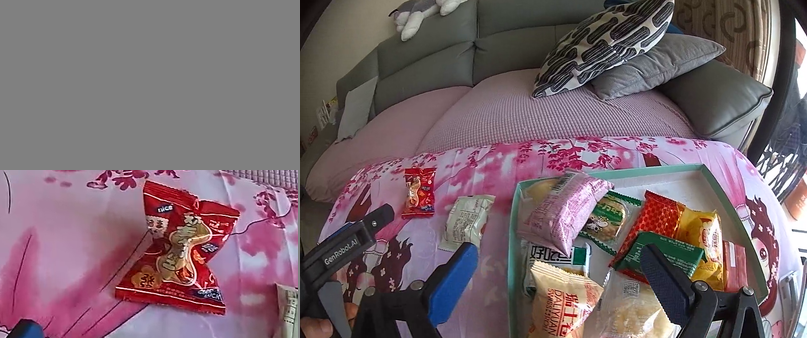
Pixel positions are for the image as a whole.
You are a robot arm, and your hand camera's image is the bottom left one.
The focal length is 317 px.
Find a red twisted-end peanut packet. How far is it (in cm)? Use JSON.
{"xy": [180, 254], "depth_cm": 19.7}
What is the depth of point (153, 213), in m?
0.218
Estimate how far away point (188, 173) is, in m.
0.309
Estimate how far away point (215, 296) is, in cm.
21.2
